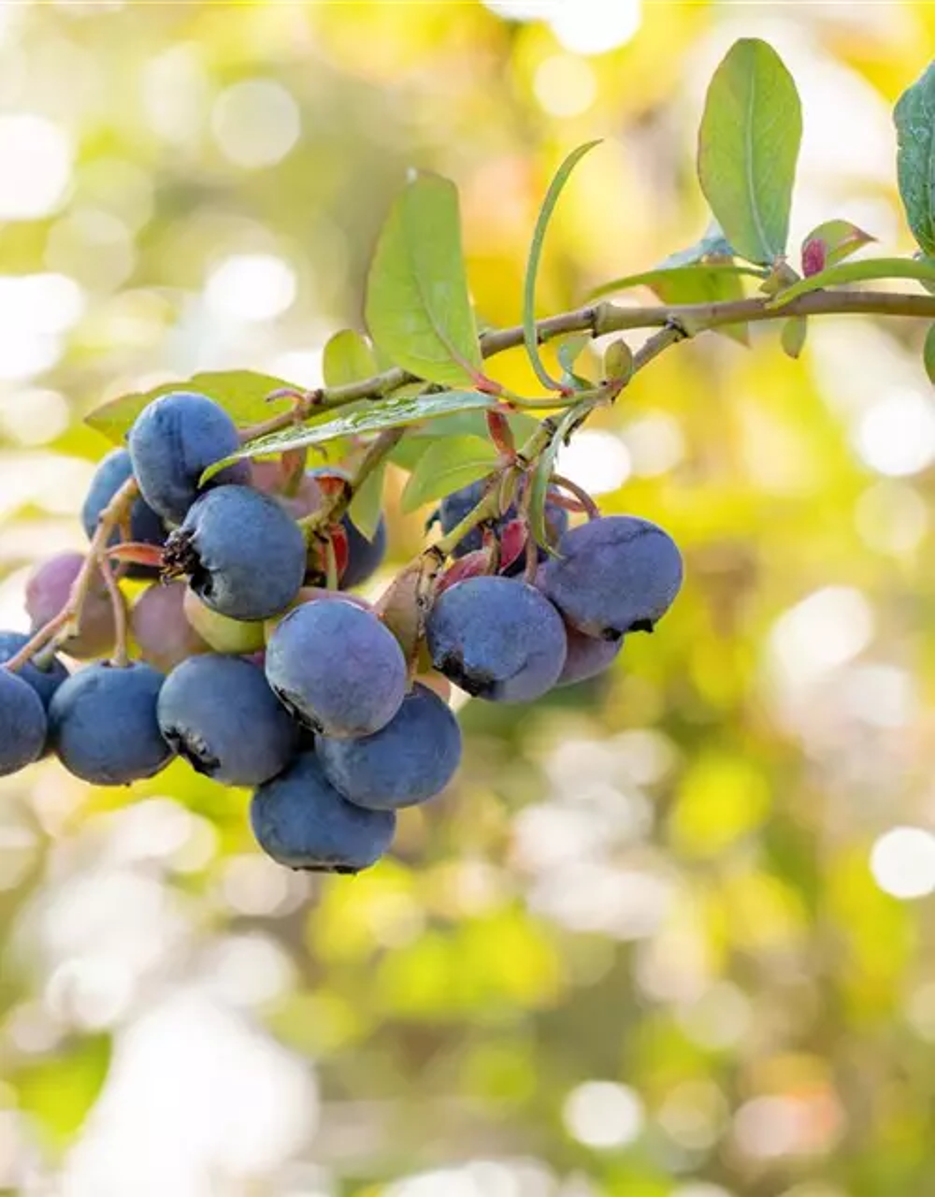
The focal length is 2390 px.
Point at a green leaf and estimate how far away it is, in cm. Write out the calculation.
Pixel: (361, 421)
Edge pixels: (201, 477), (489, 395)
Apparent size = √((489 − 201)² + (477 − 395)²) = 299 px
Real size ≈ 2.8 cm
Depth = focal length × real size / apparent size = 2390 × 2.8 / 299 = 22.4 cm
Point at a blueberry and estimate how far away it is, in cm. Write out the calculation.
Pixel: (316, 822)
Edge pixels: (253, 795), (384, 851)
Apparent size = √((384 − 253)² + (851 − 795)²) = 142 px
Real size ≈ 1.5 cm
Depth = focal length × real size / apparent size = 2390 × 1.5 / 142 = 25.2 cm
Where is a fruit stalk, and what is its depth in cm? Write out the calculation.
Pixel: (354, 483)
Edge pixels: (307, 533), (401, 429)
Apparent size = √((401 − 307)² + (533 − 429)²) = 140 px
Real size ≈ 1.4 cm
Depth = focal length × real size / apparent size = 2390 × 1.4 / 140 = 23.9 cm
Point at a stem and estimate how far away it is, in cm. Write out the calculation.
Pixel: (118, 610)
Edge pixels: (105, 547), (124, 668)
Apparent size = √((124 − 105)² + (668 − 547)²) = 122 px
Real size ≈ 1.3 cm
Depth = focal length × real size / apparent size = 2390 × 1.3 / 122 = 25.5 cm
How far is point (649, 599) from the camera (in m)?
0.24
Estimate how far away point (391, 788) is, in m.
0.24
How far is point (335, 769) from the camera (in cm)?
24.0
